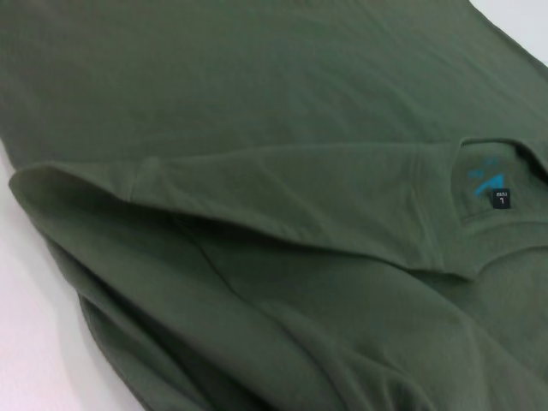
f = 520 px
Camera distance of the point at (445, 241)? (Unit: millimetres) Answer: 307mm
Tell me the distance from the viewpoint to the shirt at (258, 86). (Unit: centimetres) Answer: 34.4cm
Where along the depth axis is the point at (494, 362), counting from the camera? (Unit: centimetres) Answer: 26.1cm
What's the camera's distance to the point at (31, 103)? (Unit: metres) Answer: 0.268m
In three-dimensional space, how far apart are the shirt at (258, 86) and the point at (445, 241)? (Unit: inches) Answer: 6.1in
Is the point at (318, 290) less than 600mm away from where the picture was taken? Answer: yes
